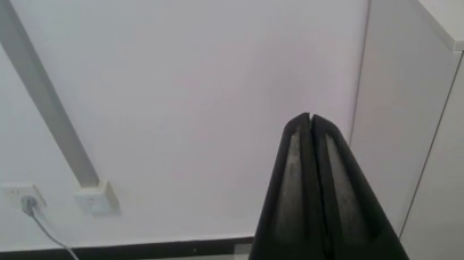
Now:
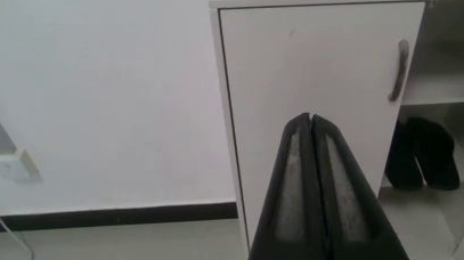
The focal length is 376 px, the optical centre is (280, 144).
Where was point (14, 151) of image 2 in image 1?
[97, 184]
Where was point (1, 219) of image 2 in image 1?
[73, 251]
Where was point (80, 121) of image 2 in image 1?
[174, 152]
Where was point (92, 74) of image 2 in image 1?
[197, 103]
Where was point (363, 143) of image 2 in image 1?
out of view
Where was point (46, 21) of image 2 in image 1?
[156, 46]
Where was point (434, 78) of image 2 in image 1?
out of view
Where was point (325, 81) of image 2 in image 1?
out of view
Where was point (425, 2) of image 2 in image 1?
out of view
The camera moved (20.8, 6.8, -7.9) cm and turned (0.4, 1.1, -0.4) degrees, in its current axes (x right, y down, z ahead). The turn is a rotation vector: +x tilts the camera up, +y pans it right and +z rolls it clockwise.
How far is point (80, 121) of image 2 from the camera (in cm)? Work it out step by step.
In image 1: (174, 152)
Lens distortion: small
Corrected for the turn = (174, 152) rotated by (-0.4, -1.1, 0.4) degrees = (166, 154)
Shift in x = 166 - 80 = 86 px
Pixels from centre = 166 - 280 = -114 px
Depth = (focal length * move right - pixels from centre * move ahead) / shift = (376 * 20.8 - (-114) * (-7.9)) / 86 = (7820.8 - 900.6) / 86 = 6920.2 / 86 = 80.5 cm
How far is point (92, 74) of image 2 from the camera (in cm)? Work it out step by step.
In image 1: (197, 103)
Lens distortion: small
Corrected for the turn = (197, 103) rotated by (-0.4, -1.1, 0.4) degrees = (190, 105)
Shift in x = 190 - 92 = 98 px
Pixels from centre = 190 - 280 = -90 px
Depth = (focal length * move right - pixels from centre * move ahead) / shift = (376 * 20.8 - (-90) * (-7.9)) / 98 = (7820.8 - 711) / 98 = 7109.8 / 98 = 72.5 cm
